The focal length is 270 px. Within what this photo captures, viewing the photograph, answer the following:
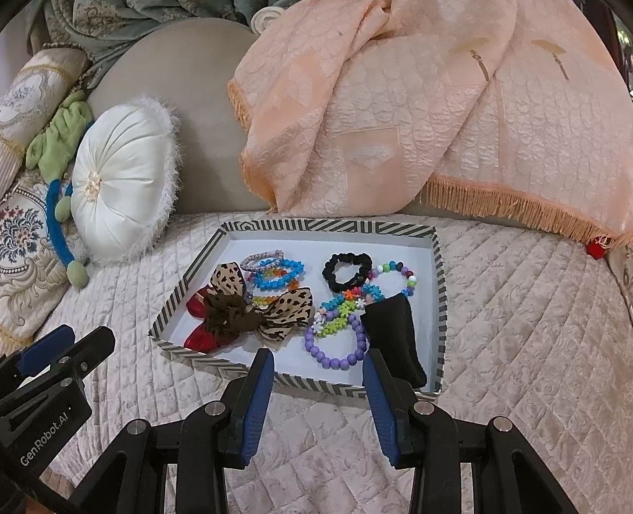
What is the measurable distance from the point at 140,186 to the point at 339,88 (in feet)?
1.270

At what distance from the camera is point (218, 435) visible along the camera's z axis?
63 mm

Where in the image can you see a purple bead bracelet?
(338,361)

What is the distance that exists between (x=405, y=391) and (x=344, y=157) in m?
0.382

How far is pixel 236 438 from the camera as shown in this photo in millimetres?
62

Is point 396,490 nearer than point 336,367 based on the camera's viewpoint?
Yes

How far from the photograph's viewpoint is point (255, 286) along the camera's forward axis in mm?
354

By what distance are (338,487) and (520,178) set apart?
44.9 cm

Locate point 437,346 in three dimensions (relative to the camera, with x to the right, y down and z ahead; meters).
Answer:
(0.117, 0.083, 0.231)

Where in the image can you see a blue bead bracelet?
(279, 275)

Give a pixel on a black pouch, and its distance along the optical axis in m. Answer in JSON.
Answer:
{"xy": [395, 337], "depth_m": 0.220}

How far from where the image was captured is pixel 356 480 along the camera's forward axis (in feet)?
0.536

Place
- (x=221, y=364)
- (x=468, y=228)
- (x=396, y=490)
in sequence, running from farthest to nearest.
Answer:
(x=468, y=228) > (x=221, y=364) > (x=396, y=490)

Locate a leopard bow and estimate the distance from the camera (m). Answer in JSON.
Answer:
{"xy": [288, 313], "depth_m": 0.298}

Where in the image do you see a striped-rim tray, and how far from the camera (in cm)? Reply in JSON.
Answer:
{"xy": [440, 284], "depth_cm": 27.7}

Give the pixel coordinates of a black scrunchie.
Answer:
[347,271]

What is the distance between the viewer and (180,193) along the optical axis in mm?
585

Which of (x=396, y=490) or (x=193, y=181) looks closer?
(x=396, y=490)

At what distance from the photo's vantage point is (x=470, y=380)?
8.38 inches

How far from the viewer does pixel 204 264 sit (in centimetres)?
38.3

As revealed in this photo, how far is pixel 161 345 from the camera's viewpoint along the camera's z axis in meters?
0.278

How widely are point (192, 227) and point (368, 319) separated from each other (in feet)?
1.433

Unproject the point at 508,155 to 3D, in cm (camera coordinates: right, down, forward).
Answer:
(27.5, -15.6, 30.1)
